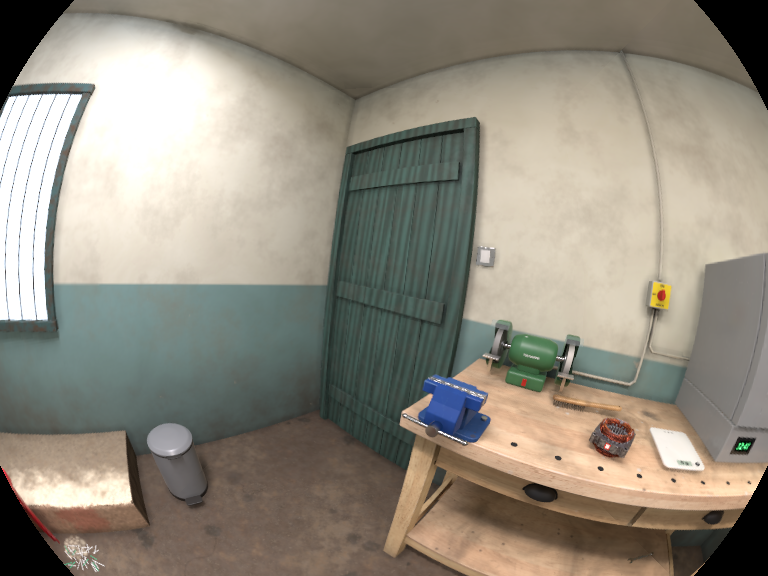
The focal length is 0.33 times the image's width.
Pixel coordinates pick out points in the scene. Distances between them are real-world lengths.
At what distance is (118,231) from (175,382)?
86.2cm

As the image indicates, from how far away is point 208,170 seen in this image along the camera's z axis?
1.027 meters

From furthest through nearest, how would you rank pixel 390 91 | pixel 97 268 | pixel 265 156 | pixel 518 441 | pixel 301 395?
pixel 301 395
pixel 390 91
pixel 265 156
pixel 97 268
pixel 518 441

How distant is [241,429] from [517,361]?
67.56 inches

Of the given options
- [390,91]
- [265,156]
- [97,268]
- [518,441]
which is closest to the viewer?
[518,441]

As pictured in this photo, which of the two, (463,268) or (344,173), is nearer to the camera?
(463,268)

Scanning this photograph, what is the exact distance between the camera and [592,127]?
2.288 ft

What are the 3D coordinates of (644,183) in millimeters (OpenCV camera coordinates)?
(1064, -427, 582)

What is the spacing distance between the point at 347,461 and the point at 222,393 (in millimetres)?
895

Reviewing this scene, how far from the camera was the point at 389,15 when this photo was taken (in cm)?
75.9

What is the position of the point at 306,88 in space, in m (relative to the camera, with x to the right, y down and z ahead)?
(-0.532, -1.370, 1.319)

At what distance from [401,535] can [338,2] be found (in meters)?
2.389

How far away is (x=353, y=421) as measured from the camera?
5.254 ft

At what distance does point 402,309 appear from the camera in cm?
132.2

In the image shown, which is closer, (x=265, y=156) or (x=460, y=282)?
(x=460, y=282)

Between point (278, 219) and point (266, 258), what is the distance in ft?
0.816

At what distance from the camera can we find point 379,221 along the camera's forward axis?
56.91 inches

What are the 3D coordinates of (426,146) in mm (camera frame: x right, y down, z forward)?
(232, -772, 1232)

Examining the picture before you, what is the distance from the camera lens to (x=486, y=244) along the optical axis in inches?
42.49

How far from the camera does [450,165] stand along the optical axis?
44.45 inches

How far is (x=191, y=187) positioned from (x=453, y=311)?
1.456 meters

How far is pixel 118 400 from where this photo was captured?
0.731 metres

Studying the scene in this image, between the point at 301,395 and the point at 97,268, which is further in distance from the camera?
the point at 301,395
